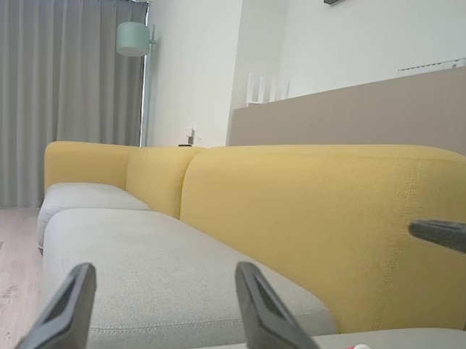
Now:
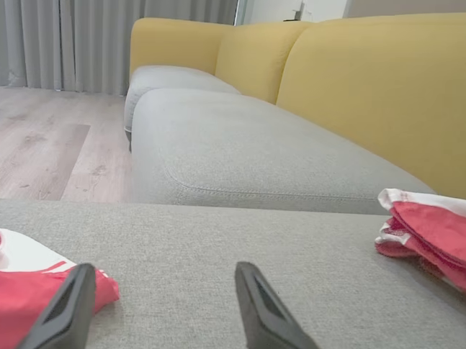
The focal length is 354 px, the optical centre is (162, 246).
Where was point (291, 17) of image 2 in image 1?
[185, 142]
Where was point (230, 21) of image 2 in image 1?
[136, 141]
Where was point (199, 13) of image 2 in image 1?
[108, 131]
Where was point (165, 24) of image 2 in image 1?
[75, 146]
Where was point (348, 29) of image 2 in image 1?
[230, 156]
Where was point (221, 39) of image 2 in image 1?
[128, 158]
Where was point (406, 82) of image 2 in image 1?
[279, 202]
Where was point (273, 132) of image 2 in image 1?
[172, 255]
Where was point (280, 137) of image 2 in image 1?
[178, 259]
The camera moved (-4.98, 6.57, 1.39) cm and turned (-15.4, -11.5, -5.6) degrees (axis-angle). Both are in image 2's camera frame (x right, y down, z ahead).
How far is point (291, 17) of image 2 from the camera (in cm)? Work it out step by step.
Same point in image 1: (185, 142)
Lens distortion: too large to triangulate
Depth ≈ 206.7 cm
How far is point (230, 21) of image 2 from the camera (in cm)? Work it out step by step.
Same point in image 1: (136, 141)
Lens distortion: small
Without the rotation = (136, 141) rotated by (15.4, 11.5, 5.6) degrees = (226, 25)
Parallax in x = 226 - 230 = -4 px, too small to triangulate
Depth ≈ 316.6 cm
